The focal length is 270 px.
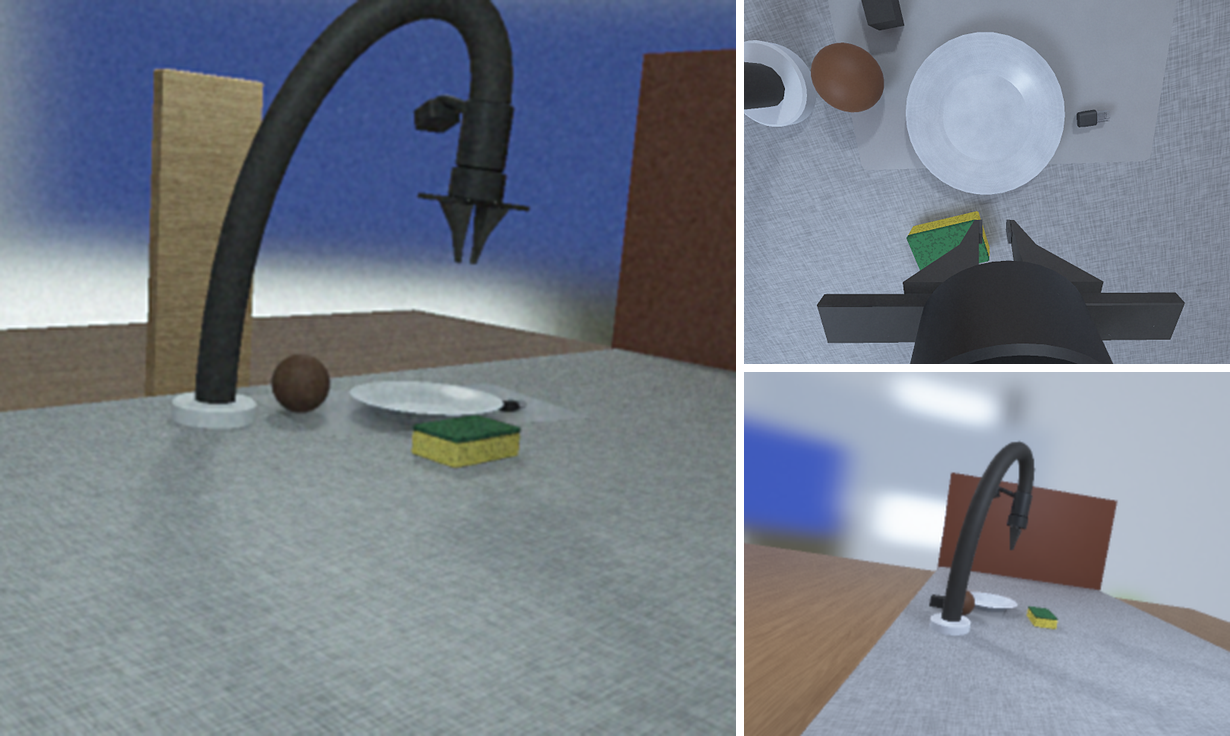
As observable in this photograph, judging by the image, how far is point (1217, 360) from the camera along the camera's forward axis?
44.0 centimetres

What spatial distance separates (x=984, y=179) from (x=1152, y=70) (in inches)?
8.87

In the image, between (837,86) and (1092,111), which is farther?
(1092,111)

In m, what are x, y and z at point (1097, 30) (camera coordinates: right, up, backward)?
(0.118, 0.161, -0.285)

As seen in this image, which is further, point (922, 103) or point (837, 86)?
point (922, 103)

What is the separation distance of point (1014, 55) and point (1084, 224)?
0.23 m

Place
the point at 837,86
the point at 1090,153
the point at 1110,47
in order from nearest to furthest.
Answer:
the point at 837,86, the point at 1110,47, the point at 1090,153

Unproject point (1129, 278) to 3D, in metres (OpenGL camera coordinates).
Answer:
(0.208, -0.141, -0.391)

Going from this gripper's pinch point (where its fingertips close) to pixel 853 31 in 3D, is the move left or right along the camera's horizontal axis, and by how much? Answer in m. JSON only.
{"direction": "left", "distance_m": 0.150}

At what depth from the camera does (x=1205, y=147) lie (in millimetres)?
325

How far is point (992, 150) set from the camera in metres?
0.33

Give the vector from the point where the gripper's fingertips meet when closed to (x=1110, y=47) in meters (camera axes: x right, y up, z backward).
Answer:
(0.129, 0.172, -0.127)

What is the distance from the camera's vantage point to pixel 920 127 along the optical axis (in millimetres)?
308

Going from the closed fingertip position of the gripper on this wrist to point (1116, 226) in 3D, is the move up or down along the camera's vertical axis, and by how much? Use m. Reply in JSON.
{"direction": "down", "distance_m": 0.035}

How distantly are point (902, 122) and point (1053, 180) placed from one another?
201 millimetres

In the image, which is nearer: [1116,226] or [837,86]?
[837,86]

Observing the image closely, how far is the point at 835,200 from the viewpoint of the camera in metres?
0.36

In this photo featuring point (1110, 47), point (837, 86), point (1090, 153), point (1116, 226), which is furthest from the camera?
point (1116, 226)

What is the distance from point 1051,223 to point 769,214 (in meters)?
0.39

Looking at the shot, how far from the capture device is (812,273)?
0.40m

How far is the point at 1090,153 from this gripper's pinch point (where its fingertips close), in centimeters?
21.6

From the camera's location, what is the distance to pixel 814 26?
0.29 meters

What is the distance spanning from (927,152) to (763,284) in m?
0.34

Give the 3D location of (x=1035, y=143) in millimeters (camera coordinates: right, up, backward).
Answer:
(58, 45, -316)

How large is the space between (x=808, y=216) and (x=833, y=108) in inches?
6.19

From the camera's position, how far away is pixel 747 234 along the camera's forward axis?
38.0 cm

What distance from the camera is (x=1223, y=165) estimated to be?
0.33 meters
